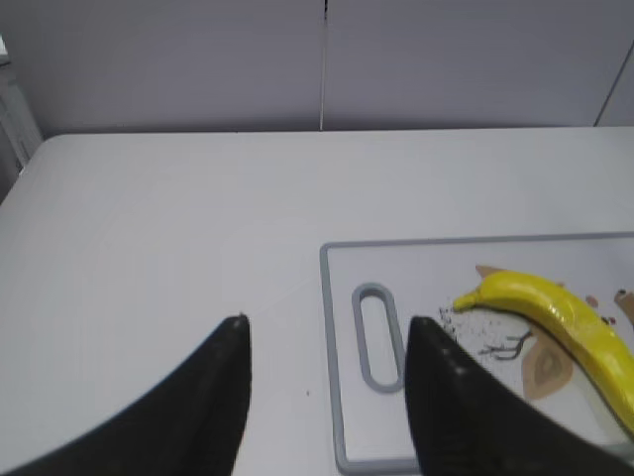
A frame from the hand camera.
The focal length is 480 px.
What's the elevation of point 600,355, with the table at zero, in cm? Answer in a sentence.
Its height is 2.8 cm.
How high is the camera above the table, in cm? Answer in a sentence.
The camera is at 38.5 cm.
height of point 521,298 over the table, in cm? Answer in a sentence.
It's 2.7 cm up.
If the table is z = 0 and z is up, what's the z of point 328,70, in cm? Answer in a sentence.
It's 8.4 cm up.
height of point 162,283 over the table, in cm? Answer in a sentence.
Its height is 0.0 cm.
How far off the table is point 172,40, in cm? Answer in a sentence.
It's 12.8 cm up.
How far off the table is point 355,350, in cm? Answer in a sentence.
Its height is 0.0 cm.
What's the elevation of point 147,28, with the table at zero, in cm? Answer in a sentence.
Its height is 14.3 cm.
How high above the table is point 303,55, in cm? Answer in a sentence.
It's 10.5 cm up.
